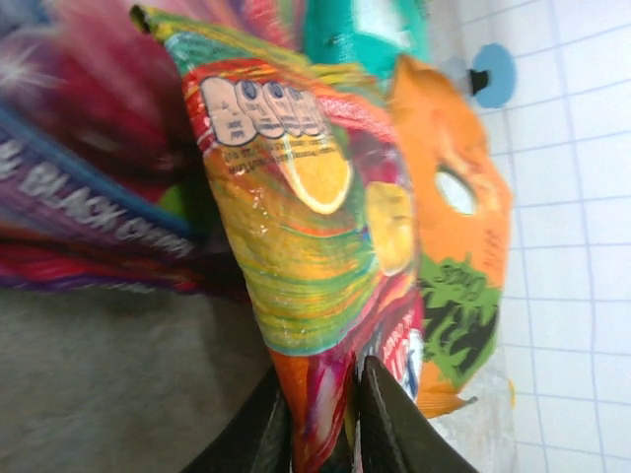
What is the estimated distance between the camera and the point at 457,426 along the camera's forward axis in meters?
0.331

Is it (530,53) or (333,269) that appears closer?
(333,269)

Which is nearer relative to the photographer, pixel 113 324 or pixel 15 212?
pixel 15 212

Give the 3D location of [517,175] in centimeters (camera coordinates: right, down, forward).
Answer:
(28.0, -8.7, 54.3)

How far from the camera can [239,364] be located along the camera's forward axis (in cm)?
13.0

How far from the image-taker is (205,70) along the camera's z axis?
6.8 centimetres

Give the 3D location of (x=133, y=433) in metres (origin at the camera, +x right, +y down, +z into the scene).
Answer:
(-0.048, 0.050, 0.098)

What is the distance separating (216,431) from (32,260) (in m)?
0.079

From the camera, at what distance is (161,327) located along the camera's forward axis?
10.7cm

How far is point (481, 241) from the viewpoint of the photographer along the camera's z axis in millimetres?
220

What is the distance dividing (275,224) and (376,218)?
0.151ft

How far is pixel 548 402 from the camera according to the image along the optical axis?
0.555m

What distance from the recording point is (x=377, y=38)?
0.603 feet

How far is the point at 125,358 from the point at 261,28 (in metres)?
0.097

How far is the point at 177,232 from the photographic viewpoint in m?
0.087

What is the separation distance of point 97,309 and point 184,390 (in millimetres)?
36

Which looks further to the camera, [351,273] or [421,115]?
[421,115]
